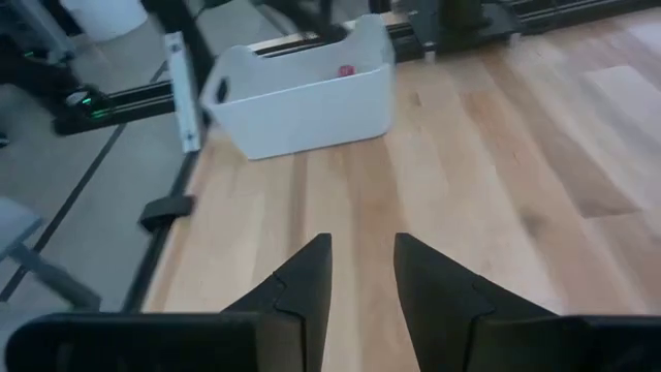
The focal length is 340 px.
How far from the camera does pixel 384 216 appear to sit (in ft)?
0.966

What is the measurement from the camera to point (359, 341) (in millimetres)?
229

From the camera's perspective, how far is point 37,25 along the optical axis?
3011 mm

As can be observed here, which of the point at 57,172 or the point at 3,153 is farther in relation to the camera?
the point at 3,153

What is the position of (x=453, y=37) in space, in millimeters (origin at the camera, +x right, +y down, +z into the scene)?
(156, -194, 427)

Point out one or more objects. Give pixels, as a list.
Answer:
- bin (300, 88)

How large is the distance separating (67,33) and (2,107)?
37.64 inches

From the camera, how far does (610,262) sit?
8.91 inches

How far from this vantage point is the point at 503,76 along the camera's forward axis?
0.390 meters

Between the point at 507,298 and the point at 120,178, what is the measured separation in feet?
6.992

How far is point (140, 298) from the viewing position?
0.959 ft

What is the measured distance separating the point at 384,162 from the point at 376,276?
125mm

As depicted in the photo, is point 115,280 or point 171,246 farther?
point 115,280

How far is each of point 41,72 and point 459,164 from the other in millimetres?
564

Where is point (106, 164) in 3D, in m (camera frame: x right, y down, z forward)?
(-1.332, -0.139, 1.959)

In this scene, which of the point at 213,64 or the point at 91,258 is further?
the point at 91,258

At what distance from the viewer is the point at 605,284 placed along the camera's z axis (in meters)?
0.218

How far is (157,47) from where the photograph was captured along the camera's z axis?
10.371 ft
